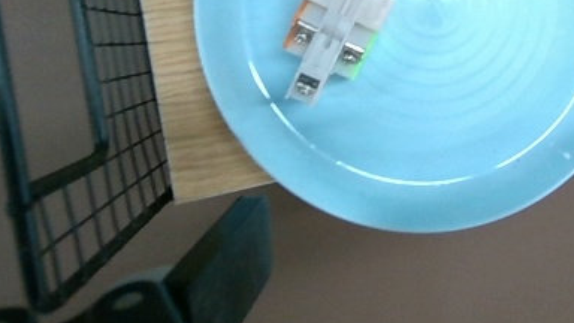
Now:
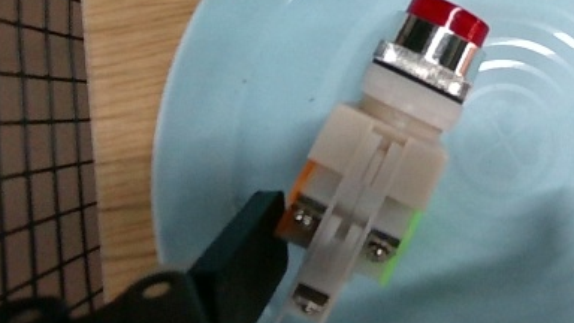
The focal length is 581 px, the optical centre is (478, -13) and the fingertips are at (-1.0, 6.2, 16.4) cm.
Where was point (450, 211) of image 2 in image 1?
[396, 45]
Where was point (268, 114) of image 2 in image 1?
out of view
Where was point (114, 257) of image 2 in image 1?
[162, 74]
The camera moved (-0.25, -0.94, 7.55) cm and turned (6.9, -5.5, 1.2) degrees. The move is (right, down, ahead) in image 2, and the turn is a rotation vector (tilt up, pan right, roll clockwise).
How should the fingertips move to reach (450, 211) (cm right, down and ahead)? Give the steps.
Same point in image 1: (396, 45)
Lens distortion: small
With the camera's turn undone = (396, 45) rotated by (-6.9, 5.5, -1.2) degrees = (453, 117)
Shift in y = 117 − 211 = -94 px
Pixels from centre = 117 − (-13) = 130 px
Depth = (focal length × move down − pixels from centre × move ahead) ÷ shift = (581 × (-0.94) − 130 × 7.55) ÷ (-94) = (-546.14 − 981.5) ÷ (-94) = -1527.64 ÷ (-94) = 16.3 cm
Right of the camera = (x − centre x) × depth ÷ focal length = (450 − 478) × 16.3 ÷ 581 = -0.8 cm
Down from the camera = (y − centre y) × depth ÷ focal length = (211 − (-13)) × 16.3 ÷ 581 = 6.3 cm
From the fingertips = (right, down, depth) − fingertips = (-0.8, 6.3, 16.3) − (-1.0, 6.2, 16.4) = (0.2, 0.1, -0.1) cm
Between the fingers? yes
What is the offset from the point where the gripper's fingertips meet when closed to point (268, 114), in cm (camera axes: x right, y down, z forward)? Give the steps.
Same point in image 1: out of view, so can't triangulate
Depth ≈ 16.4 cm
Right of the camera = (x − centre x) × depth ÷ focal length = (268 − 478) × 16.4 ÷ 581 = -5.9 cm
Down from the camera = (y − centre y) × depth ÷ focal length = (114 − (-13)) × 16.4 ÷ 581 = 3.6 cm
From the fingertips = (right, down, depth) − fingertips = (-5.9, 3.6, 16.4) − (-1.0, 6.2, 16.4) = (-4.9, -2.6, 0.0) cm
Between the fingers? no
